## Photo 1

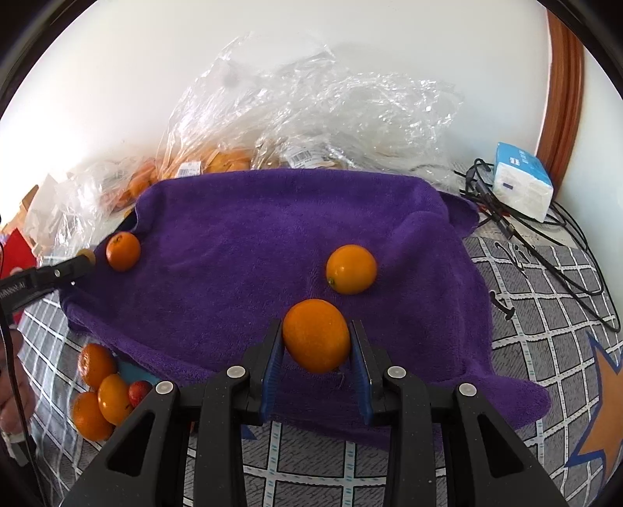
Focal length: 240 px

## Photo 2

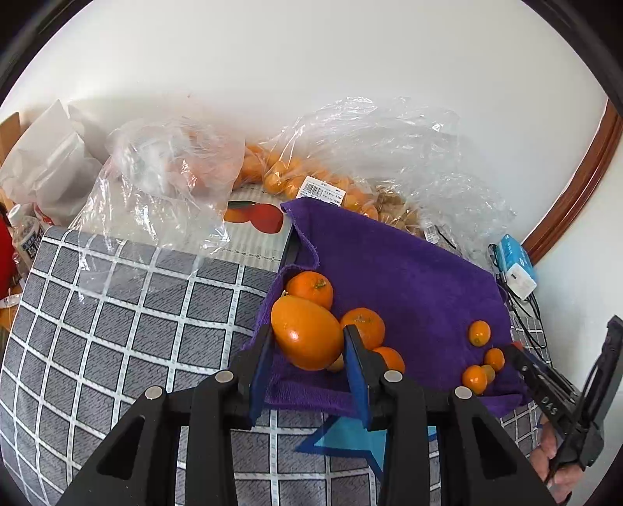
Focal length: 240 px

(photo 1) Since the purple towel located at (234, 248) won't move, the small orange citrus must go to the left in the image to meet it.
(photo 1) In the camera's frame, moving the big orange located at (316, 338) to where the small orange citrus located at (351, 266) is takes 0.9 inches to the right, 1.2 inches up and 2.0 inches forward.
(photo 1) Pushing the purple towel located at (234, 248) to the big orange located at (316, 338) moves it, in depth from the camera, closer
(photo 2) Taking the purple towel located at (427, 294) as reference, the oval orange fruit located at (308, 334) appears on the left side in the photo.
